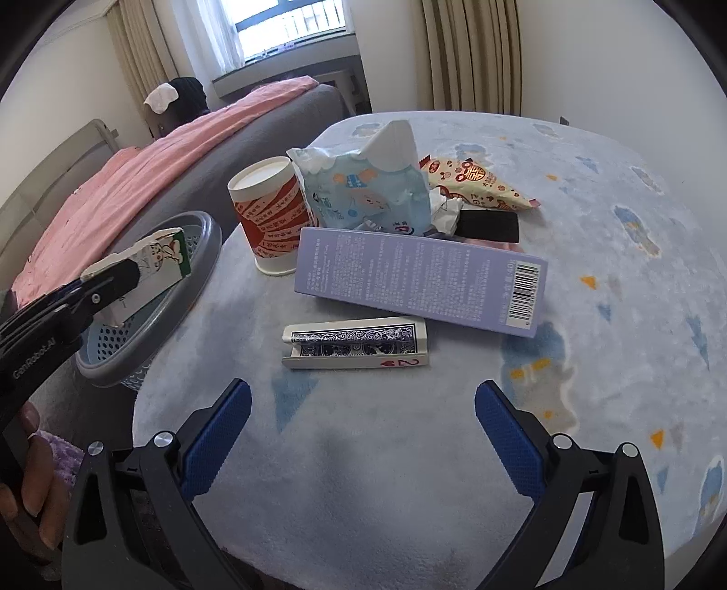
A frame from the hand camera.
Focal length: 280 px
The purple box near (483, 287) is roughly 0.043 meters across.
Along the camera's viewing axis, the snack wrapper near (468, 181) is 0.230 meters out.
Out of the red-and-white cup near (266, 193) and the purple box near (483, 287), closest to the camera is the purple box.
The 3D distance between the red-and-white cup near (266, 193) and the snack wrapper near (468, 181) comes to 0.178 meters.
